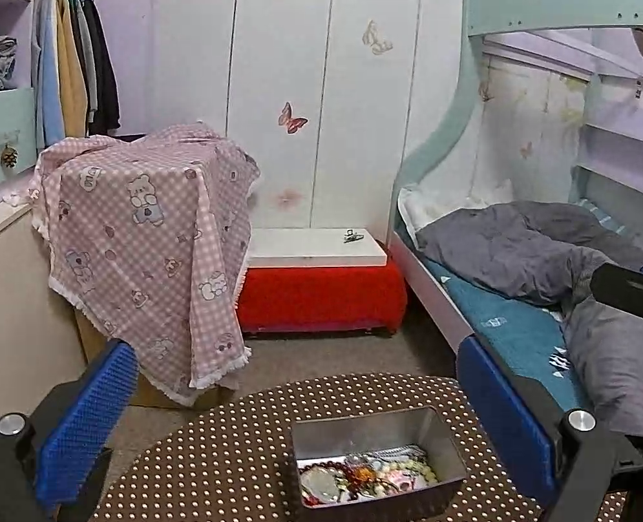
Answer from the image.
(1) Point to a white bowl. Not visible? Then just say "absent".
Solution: absent
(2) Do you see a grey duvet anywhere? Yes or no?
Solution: yes
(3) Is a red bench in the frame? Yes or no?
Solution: yes
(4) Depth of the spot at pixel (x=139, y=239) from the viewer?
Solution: Approximately 3 feet.
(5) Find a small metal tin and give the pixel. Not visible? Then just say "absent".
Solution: (x=376, y=433)
